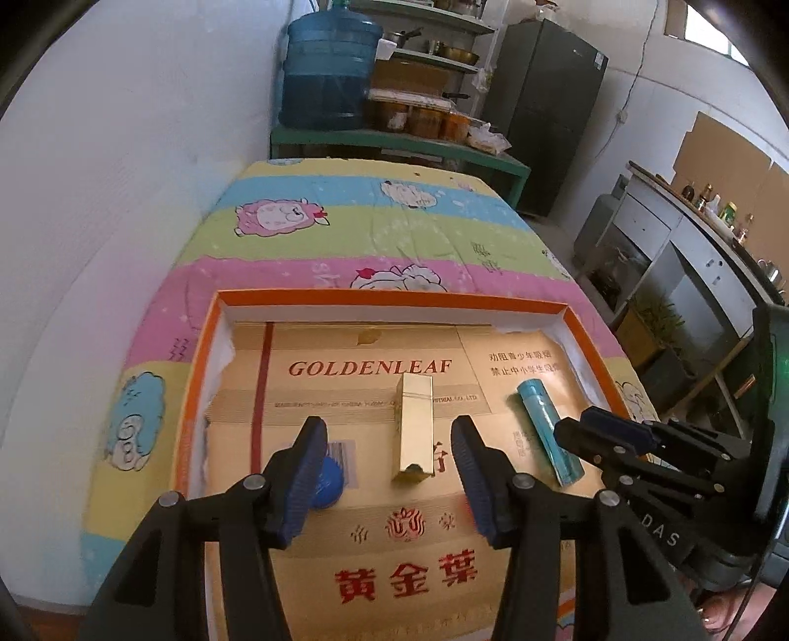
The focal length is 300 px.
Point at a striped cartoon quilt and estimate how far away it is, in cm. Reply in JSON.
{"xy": [375, 232], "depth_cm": 33.2}
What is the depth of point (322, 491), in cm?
13.3
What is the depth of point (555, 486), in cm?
16.6
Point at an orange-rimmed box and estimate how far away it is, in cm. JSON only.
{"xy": [390, 297], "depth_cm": 21.8}
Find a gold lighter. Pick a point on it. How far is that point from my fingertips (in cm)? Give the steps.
Where the fingertips would meet: at (390, 422), depth: about 13.1 cm
Gold lighter: at (415, 427), depth: about 15.9 cm
Ahead = object depth - fingertip depth = 15.9 - 13.1 = 2.8 cm
Right of the fingertips: about 1.4 cm
Down from the fingertips: about 1.0 cm
Total distance = sqrt(ahead^2 + right^2 + down^2) = sqrt(2.8^2 + 1.4^2 + 1.0^2) = 3.3 cm
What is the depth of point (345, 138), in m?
0.692
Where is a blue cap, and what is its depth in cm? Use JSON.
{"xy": [328, 486], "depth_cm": 13.5}
